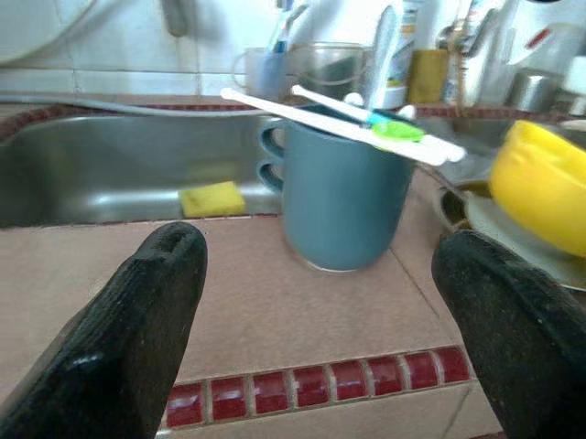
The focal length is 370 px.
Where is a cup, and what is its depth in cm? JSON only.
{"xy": [342, 187], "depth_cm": 20.8}
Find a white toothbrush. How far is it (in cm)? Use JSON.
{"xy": [432, 155], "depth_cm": 16.7}
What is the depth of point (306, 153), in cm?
21.1
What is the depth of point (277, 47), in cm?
55.9
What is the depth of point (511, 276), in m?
0.071
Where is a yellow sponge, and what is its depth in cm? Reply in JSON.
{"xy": [214, 200], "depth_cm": 58.3}
